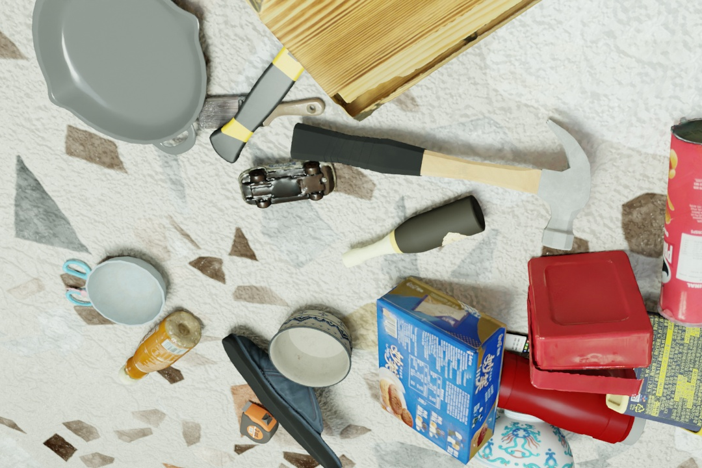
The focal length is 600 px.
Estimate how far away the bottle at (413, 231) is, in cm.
72.6
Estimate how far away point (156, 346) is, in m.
0.858
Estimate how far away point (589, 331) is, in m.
0.643
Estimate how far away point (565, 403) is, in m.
0.768
